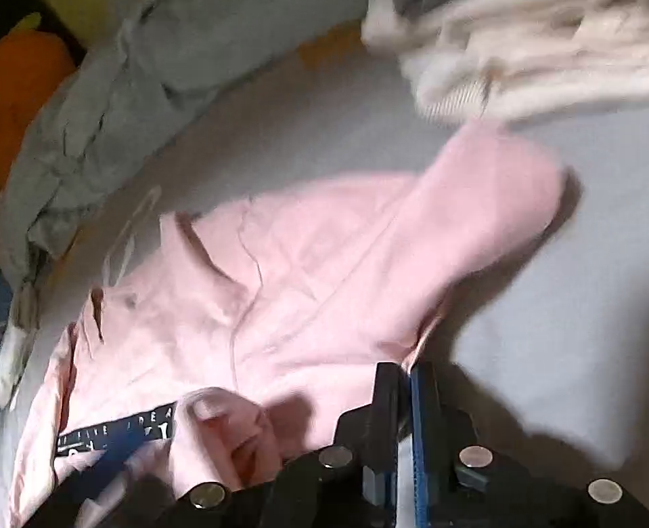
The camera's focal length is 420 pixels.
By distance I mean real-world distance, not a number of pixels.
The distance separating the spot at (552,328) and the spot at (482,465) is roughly 58 mm.
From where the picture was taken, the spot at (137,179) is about 540 mm away.
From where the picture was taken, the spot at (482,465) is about 72 mm away.
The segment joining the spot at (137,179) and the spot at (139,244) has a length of 184 mm.
